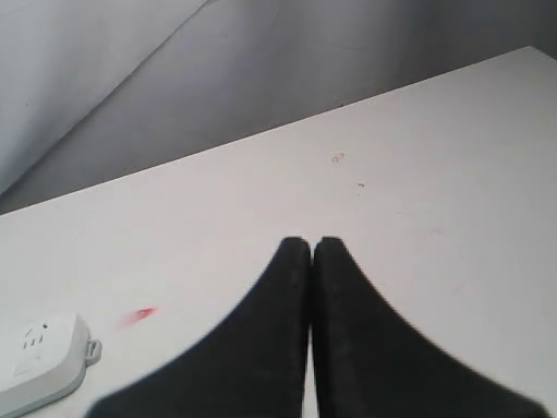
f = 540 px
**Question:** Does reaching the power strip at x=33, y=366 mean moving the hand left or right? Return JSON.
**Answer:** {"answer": "left"}

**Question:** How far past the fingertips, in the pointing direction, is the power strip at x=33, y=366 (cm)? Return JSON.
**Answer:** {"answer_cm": 21.2}

